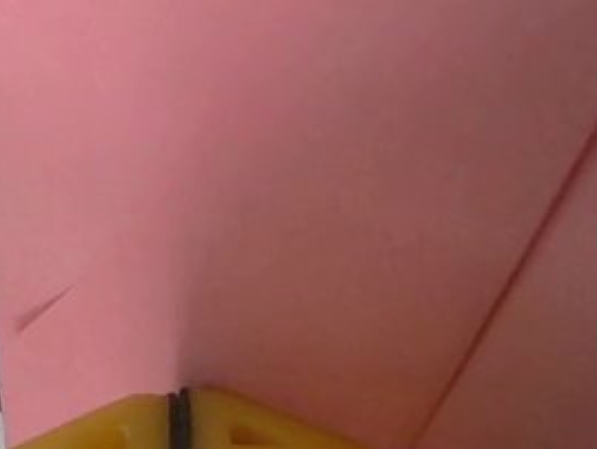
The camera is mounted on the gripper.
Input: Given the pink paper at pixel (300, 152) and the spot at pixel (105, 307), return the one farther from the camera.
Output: the spot at pixel (105, 307)
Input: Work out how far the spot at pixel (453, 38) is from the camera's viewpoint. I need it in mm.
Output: around 61 millimetres
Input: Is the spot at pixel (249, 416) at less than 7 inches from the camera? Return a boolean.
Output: true
